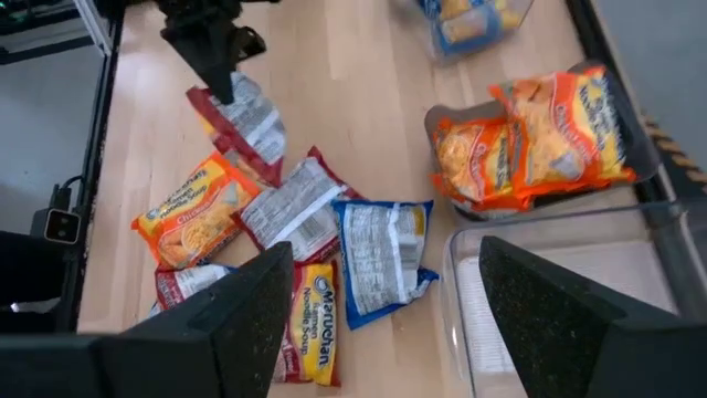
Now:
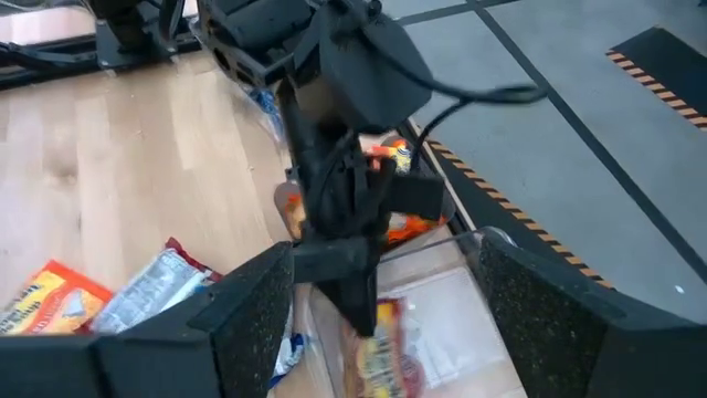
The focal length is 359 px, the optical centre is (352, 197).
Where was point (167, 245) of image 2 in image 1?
[309, 154]
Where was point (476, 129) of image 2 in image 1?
[683, 69]
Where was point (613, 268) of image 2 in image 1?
out of view
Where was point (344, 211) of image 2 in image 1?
moved
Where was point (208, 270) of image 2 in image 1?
[344, 185]
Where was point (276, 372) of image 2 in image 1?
[398, 300]
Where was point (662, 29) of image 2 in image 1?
out of view
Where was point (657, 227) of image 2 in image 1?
out of view
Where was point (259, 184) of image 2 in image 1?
[406, 103]
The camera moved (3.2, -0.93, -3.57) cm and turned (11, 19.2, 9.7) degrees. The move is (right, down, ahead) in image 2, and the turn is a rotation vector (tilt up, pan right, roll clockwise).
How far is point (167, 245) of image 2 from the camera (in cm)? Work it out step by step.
Same point in image 1: (309, 154)
Lens distortion: small
Without the rotation = (309, 154) rotated by (-11, -19.2, -9.7) degrees = (176, 242)
Shift in x = 176 − 167 = 9 px, too small to triangulate
Depth ≈ 45.0 cm
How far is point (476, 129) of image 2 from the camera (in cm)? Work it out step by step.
Same point in image 1: (683, 69)
Lens distortion: small
Without the rotation = (683, 69) rotated by (-11, -19.2, -9.7) degrees = (484, 127)
Shift in x = 484 − 476 = 8 px, too small to triangulate
Depth ≈ 166.4 cm
